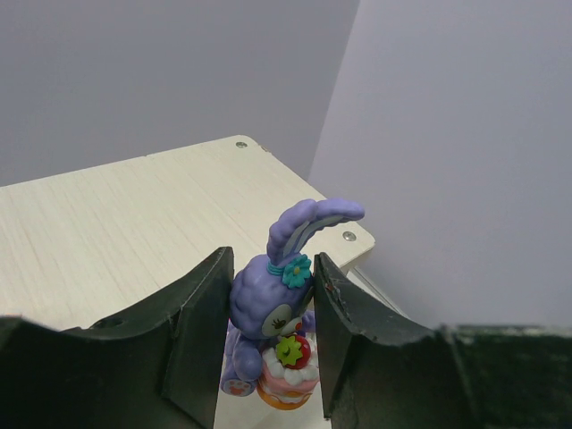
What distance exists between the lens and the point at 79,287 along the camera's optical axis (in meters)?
0.213

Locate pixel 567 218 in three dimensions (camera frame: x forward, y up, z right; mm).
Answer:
(484, 0, 395)

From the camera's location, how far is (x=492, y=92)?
516 millimetres

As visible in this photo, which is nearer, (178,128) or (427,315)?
(178,128)

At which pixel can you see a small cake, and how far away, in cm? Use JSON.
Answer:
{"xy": [286, 386], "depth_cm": 12.6}

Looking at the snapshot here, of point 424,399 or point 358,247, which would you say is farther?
point 358,247

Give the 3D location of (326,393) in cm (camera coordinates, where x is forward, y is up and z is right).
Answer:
(9.8, -4.9, 1.2)

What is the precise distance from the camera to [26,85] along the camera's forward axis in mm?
409

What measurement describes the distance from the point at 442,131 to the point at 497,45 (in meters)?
0.143

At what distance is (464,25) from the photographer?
52.1 centimetres

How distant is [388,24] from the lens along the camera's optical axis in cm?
61.5

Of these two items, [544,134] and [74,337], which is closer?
[74,337]

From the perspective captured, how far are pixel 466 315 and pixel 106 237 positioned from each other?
630 millimetres

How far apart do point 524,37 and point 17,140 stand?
2.228ft

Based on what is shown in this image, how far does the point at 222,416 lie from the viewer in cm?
43.1

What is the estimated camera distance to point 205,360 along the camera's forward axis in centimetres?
9.8

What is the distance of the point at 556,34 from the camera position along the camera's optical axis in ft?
1.459

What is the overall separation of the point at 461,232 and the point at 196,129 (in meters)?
0.492
